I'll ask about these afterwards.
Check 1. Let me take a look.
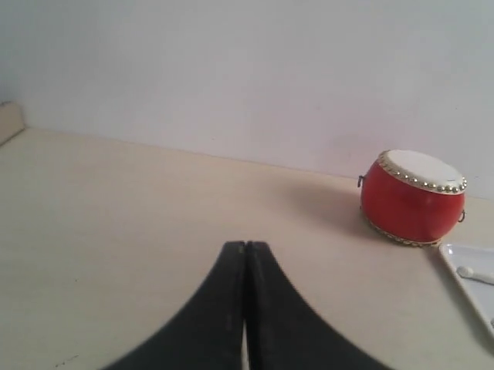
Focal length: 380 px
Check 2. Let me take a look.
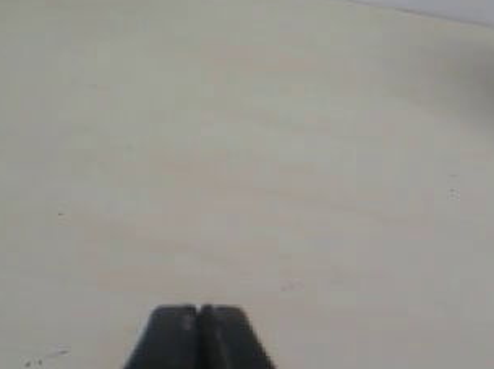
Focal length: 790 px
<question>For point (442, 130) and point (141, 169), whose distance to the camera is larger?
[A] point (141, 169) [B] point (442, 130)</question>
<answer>[B] point (442, 130)</answer>
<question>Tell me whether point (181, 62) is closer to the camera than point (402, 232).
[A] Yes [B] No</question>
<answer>[B] No</answer>
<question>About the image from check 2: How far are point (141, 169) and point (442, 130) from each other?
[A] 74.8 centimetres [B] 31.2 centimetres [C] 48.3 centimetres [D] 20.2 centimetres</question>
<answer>[D] 20.2 centimetres</answer>
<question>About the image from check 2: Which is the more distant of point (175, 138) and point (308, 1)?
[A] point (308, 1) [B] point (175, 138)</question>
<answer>[A] point (308, 1)</answer>
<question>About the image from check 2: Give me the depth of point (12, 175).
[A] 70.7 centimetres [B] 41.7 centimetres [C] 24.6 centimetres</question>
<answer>[B] 41.7 centimetres</answer>
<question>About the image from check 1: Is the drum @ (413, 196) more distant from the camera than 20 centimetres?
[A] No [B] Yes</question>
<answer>[B] Yes</answer>
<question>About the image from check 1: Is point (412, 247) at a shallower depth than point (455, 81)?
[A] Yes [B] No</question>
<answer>[A] Yes</answer>
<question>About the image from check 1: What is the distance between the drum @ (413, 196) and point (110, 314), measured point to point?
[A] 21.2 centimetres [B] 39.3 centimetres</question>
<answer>[B] 39.3 centimetres</answer>
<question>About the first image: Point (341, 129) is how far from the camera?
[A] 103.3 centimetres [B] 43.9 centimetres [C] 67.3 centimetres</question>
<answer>[C] 67.3 centimetres</answer>
